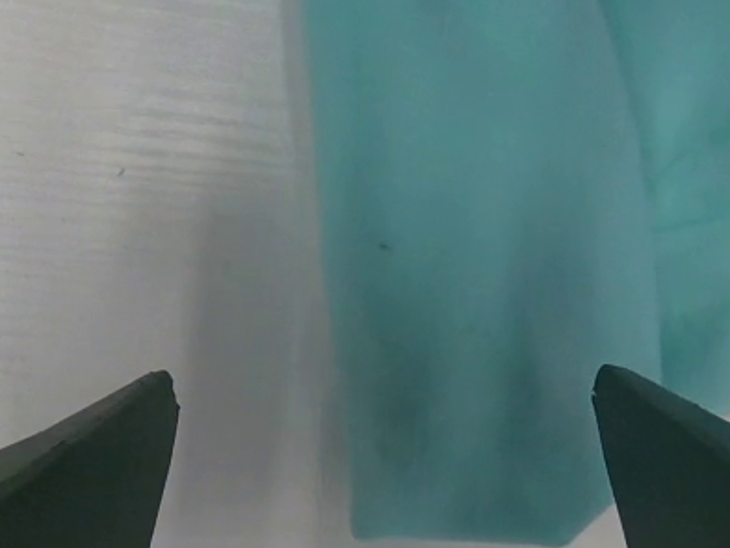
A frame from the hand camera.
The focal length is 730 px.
closer to viewer the spot at 617,545 vs the spot at 36,78: spot at 36,78
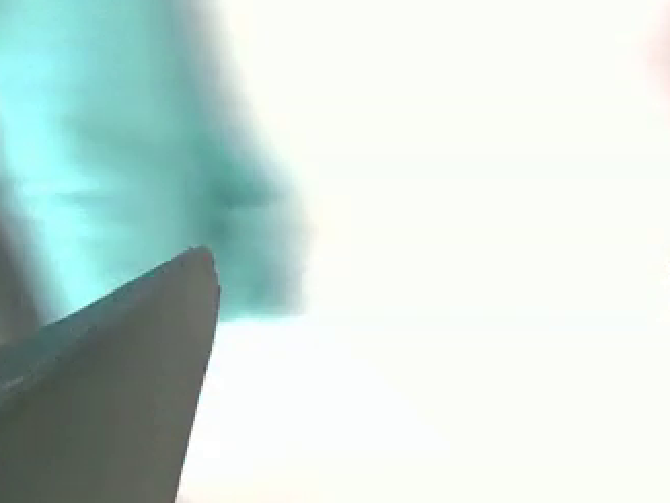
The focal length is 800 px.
closer to viewer the spot at 118,142 vs the spot at 603,196: spot at 603,196
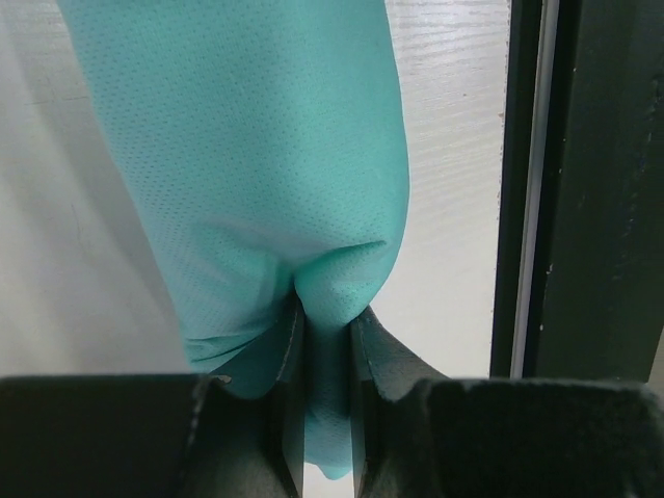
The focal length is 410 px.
closer to viewer the spot at 658,52 vs the spot at 83,135: spot at 83,135
